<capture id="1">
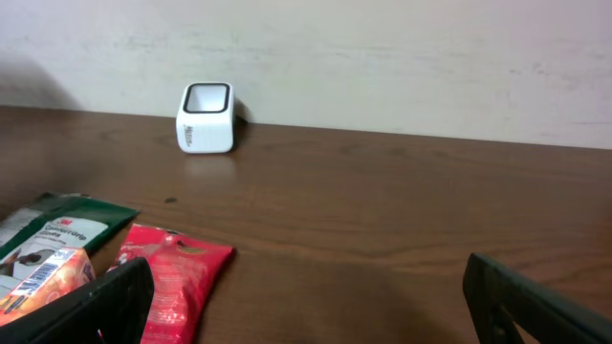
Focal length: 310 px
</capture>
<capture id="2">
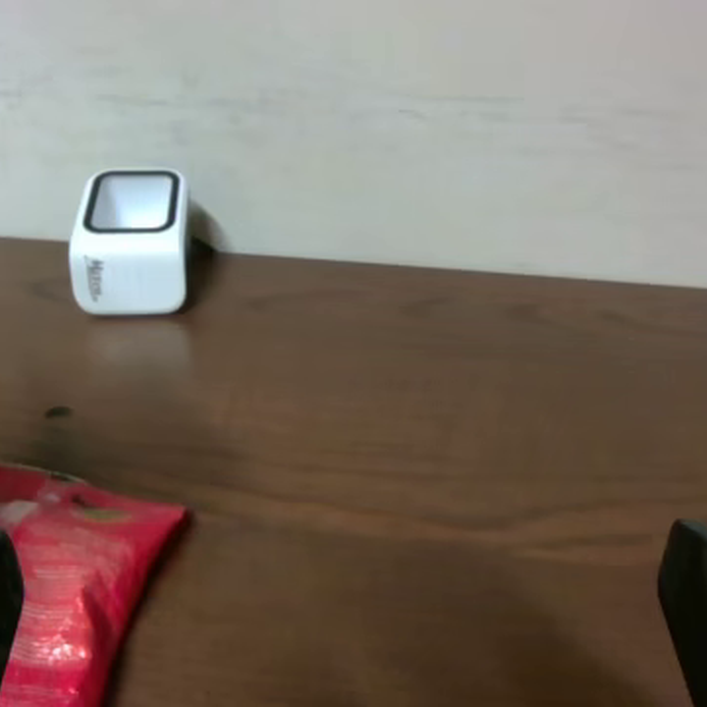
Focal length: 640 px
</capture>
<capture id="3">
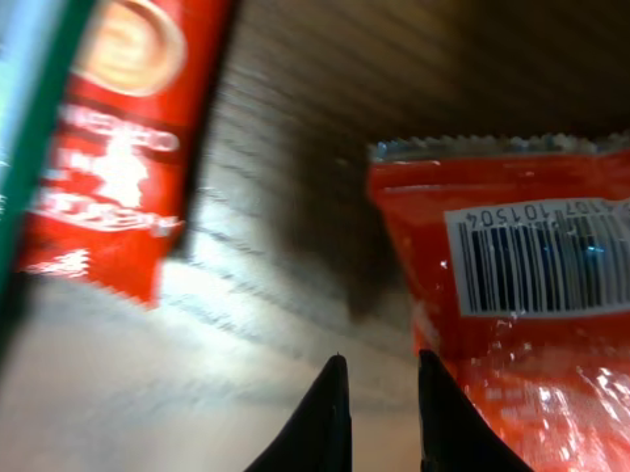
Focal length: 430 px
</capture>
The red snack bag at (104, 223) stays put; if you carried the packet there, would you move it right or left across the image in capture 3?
left
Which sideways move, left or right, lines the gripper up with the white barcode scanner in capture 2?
left
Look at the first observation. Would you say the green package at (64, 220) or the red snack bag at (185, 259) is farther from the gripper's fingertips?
green package
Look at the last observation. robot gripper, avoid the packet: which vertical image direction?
down
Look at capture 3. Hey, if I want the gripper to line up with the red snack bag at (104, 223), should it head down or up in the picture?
up
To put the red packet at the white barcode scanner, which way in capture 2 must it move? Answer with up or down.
up
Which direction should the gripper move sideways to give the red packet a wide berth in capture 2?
right
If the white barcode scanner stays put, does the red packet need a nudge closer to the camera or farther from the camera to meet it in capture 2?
farther
